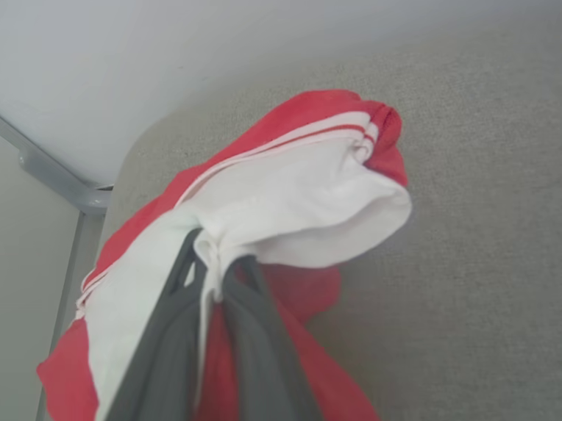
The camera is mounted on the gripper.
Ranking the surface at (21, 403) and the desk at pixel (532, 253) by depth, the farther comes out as the surface at (21, 403).
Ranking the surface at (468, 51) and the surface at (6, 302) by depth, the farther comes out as the surface at (6, 302).
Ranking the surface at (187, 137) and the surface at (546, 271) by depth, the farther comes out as the surface at (187, 137).
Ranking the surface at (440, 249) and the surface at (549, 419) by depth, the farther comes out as the surface at (440, 249).
